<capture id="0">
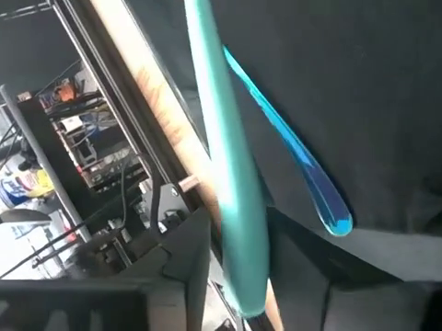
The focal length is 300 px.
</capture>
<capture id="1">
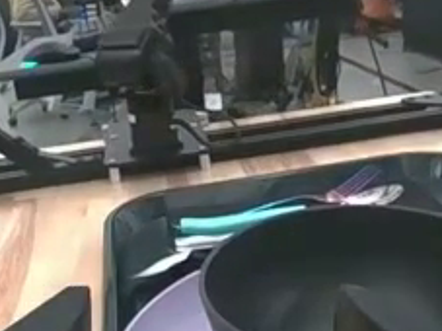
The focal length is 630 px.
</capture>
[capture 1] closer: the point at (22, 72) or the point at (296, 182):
point at (296, 182)
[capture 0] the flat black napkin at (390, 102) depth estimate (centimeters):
9.3
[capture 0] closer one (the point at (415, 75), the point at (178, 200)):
point at (415, 75)
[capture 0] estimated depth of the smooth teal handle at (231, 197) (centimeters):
9.2
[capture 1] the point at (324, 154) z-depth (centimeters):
75.8
